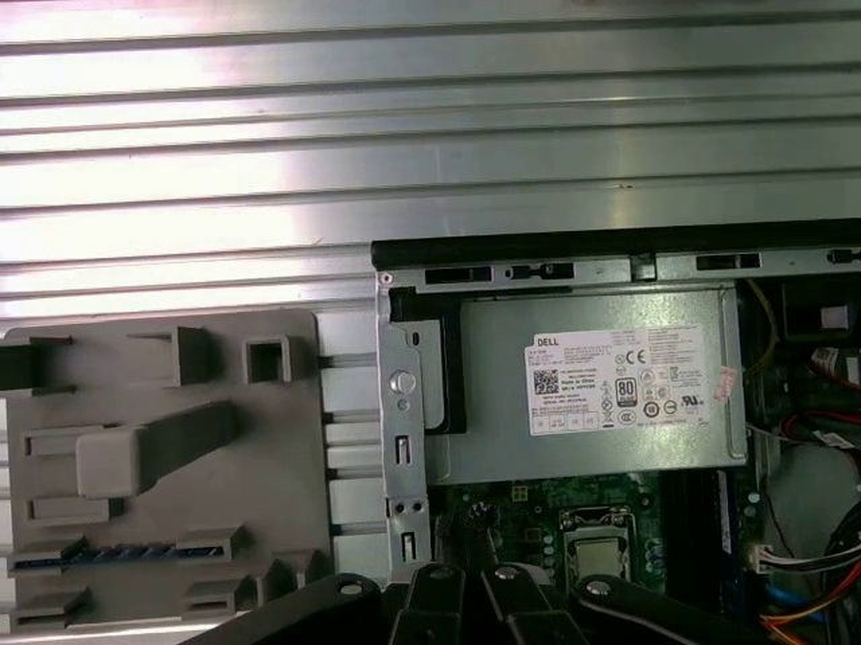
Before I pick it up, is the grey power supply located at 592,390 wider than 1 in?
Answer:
Yes
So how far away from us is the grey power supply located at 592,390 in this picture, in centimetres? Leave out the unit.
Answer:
22.5
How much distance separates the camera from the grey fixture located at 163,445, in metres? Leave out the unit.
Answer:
0.264
